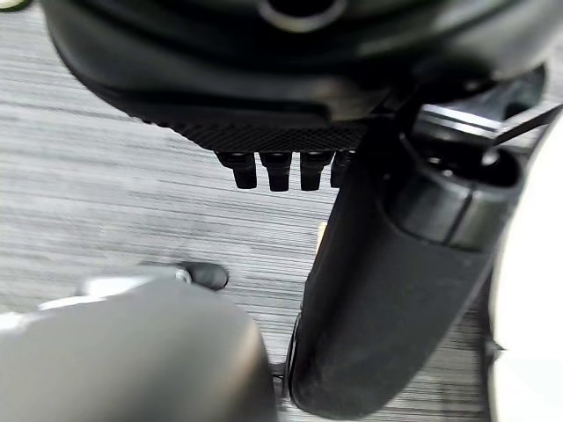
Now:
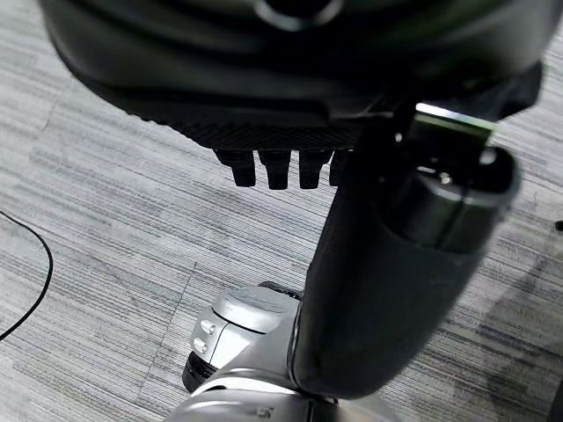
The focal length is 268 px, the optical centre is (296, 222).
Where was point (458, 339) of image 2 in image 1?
hidden
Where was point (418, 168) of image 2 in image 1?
on the gripper
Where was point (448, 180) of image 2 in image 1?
on the gripper
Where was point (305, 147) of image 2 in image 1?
on the gripper
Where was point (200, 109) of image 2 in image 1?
on the gripper
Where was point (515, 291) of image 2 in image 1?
hidden
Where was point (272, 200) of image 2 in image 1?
[221, 191]
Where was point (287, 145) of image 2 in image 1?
on the gripper
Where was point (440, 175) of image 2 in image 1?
on the gripper
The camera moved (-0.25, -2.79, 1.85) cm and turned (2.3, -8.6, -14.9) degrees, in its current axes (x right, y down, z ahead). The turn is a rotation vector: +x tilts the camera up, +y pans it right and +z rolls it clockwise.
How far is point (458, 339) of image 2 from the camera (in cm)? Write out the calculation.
In image 1: hidden, so can't triangulate
Estimated depth ≈ 57.5 cm
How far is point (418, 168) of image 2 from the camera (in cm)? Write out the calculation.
In image 1: it moves with the camera, so can't triangulate
Estimated depth ≈ 4.9 cm
